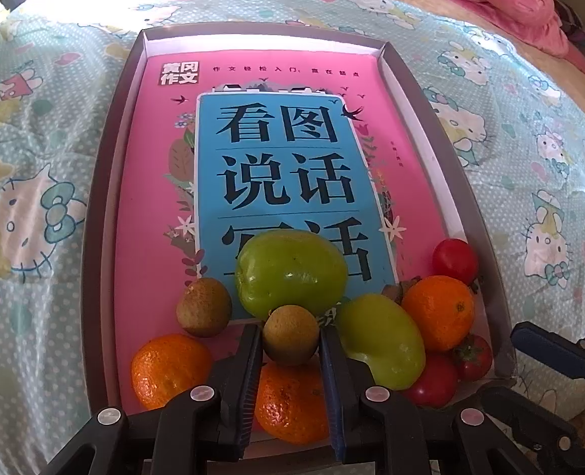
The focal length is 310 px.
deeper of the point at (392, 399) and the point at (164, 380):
point at (164, 380)
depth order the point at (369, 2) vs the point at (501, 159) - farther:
point at (369, 2)
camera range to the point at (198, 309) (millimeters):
129
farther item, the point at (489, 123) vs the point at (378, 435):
point at (489, 123)
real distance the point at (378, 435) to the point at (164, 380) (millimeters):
83
